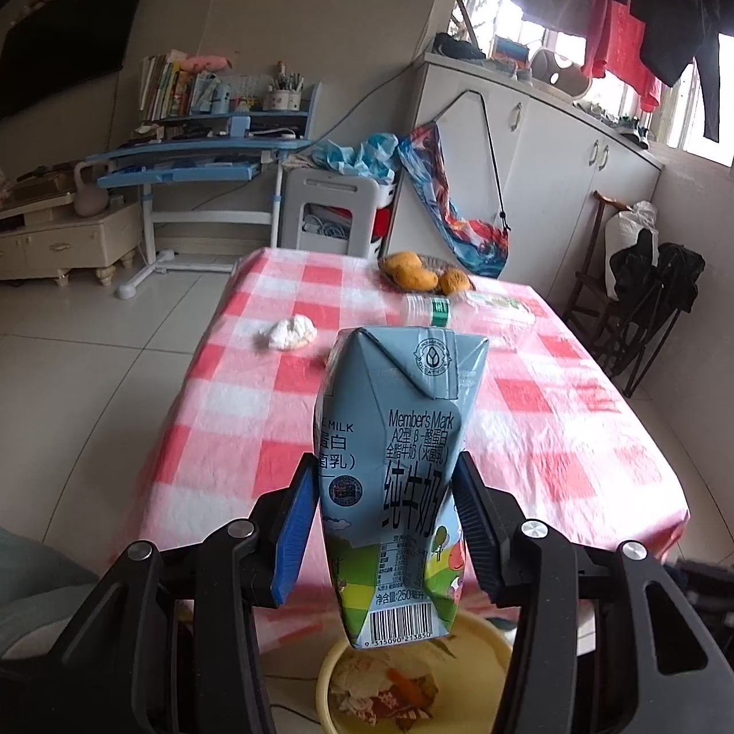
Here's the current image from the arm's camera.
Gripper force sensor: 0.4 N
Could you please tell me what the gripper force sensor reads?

It reads 0.4 N.

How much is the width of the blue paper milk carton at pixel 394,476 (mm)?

about 42 millimeters

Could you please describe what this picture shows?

A black two-jaw gripper holds a blue milk carton in front of a table with a red-and-white checked cloth, with a yellow bin below and a desk and white cabinets in the background.

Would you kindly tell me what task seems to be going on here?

The gripper seems to be putting a milk carton into the yellow bin.

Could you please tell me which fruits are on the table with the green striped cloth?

The cloth is red-and-white checked, not green striped; the fruits are yellow and look like mangoes.

